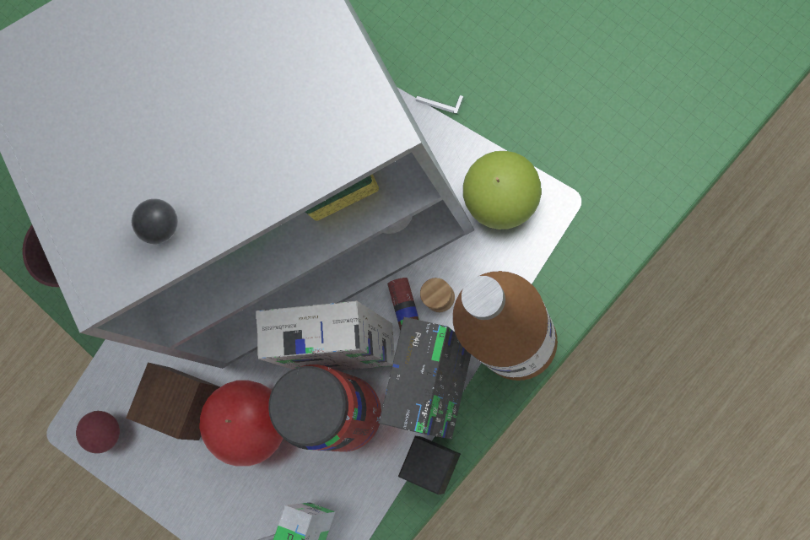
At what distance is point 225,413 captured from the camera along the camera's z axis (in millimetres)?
1077

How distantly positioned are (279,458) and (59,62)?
0.449m

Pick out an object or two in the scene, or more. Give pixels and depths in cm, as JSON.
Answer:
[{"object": "cylinder", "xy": [437, 294], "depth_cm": 110.7}, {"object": "hex key", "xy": [442, 105], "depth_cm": 116.4}]

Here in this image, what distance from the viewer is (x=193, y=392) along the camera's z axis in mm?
1106

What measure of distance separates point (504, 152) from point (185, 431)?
0.409m

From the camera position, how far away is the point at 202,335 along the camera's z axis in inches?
44.12

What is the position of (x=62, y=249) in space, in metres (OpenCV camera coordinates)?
(-0.261, -0.016, 0.872)

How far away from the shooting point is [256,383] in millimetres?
1106

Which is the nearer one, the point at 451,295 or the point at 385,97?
the point at 385,97

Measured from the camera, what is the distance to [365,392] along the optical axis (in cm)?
107.2

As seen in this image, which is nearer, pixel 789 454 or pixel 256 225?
pixel 256 225

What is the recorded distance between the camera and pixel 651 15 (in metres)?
1.148

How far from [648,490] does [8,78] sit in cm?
140.6

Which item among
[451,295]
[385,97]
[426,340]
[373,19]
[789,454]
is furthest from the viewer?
[789,454]

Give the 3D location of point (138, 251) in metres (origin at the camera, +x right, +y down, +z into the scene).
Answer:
(-0.200, -0.014, 0.861)

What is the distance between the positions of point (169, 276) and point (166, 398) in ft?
0.948

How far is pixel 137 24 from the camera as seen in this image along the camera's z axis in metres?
0.893

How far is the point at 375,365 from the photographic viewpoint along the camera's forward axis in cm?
112.0
